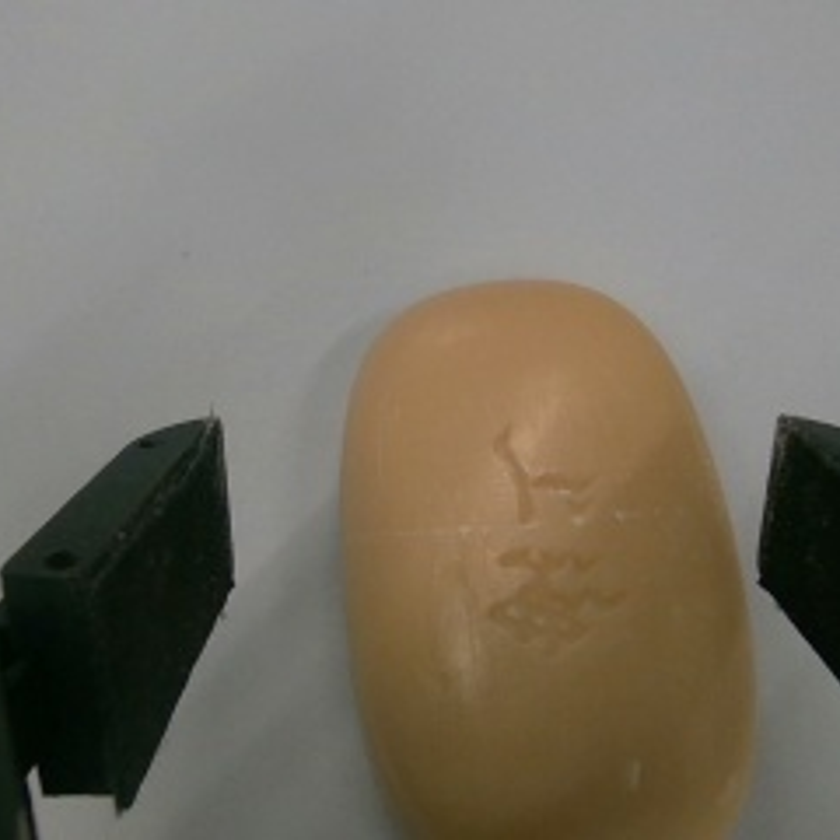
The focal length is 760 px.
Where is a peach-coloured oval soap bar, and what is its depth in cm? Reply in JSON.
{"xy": [554, 638], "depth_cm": 10.0}
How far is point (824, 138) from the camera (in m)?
0.156
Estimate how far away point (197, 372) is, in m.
0.143
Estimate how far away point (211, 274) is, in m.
0.150
